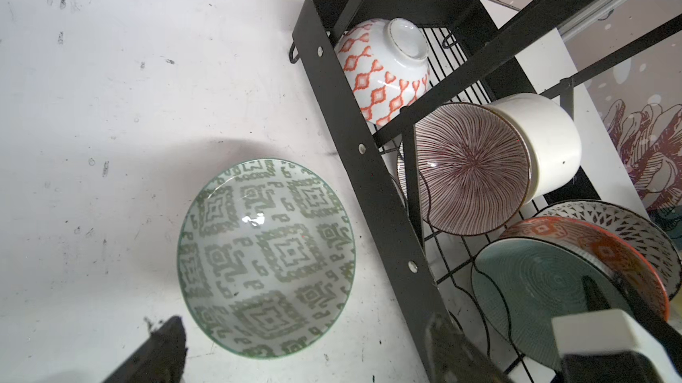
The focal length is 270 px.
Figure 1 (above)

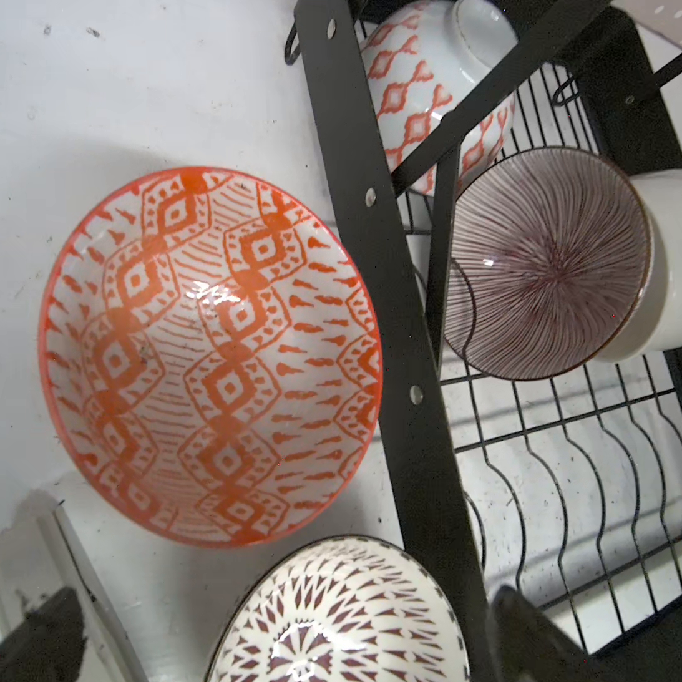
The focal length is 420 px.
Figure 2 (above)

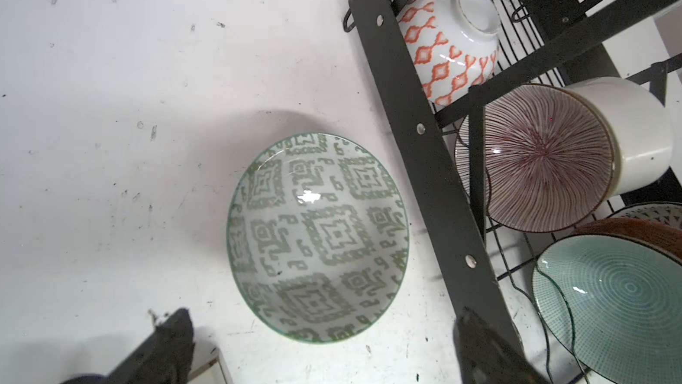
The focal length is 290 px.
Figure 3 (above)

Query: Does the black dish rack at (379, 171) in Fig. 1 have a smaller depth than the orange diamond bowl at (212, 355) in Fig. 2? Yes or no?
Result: no
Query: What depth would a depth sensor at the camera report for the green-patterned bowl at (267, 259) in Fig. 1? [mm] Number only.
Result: 220
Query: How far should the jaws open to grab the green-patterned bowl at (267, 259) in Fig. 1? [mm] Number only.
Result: 116
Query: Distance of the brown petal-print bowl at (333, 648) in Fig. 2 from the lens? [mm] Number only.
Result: 202
